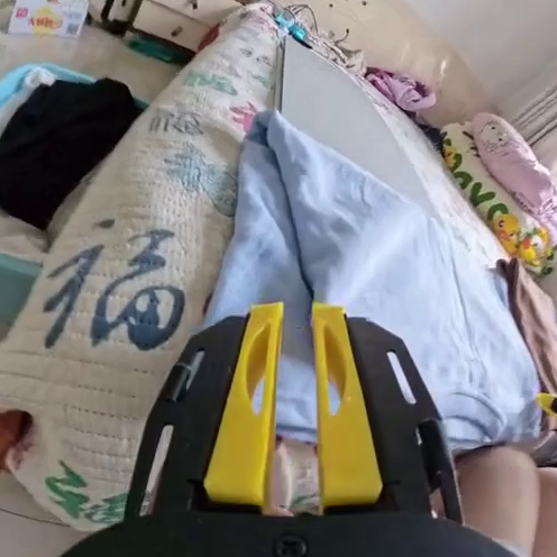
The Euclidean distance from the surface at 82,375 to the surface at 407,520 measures 169 mm.
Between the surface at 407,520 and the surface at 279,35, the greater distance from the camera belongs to the surface at 279,35.
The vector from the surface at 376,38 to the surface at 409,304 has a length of 2169 mm.
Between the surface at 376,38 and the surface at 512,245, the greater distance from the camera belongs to the surface at 376,38.
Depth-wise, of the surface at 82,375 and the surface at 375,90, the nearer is the surface at 82,375.
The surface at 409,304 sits 297 mm from the camera.
